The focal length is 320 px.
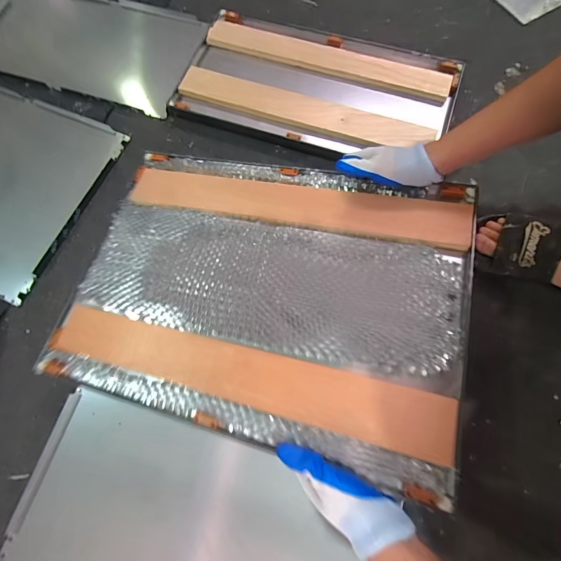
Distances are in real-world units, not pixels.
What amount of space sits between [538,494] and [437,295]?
362mm

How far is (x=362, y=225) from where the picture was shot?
460mm

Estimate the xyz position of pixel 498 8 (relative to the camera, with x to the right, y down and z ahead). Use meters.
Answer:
(0.514, -0.639, 0.745)

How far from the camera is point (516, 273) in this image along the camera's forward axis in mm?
536

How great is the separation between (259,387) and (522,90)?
458 millimetres

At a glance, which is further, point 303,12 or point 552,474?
point 303,12

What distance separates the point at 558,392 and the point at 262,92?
763 millimetres

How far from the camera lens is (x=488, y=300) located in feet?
1.848

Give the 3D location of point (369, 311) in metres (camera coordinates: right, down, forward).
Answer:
(0.117, 0.041, 0.417)

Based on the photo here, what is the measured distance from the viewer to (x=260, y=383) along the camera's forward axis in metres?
0.391

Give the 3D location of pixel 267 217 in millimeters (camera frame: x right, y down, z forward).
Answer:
(-20, -98, 492)

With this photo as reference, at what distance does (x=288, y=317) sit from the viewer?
0.437 meters

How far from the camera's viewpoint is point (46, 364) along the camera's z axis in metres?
0.463

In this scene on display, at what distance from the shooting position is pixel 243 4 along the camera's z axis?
2.822ft

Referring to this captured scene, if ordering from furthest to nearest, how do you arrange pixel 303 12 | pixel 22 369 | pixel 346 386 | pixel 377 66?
pixel 303 12
pixel 377 66
pixel 22 369
pixel 346 386

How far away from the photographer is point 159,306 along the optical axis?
0.475 m

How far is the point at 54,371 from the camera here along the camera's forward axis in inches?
17.98

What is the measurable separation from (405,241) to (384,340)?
14.5 centimetres

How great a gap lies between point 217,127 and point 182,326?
43.5 cm

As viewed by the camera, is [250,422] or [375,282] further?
[375,282]

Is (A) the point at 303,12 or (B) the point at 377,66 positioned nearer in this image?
(B) the point at 377,66

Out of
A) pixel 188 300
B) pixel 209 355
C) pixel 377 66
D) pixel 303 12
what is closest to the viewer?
pixel 209 355

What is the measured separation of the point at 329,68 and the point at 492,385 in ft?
2.260
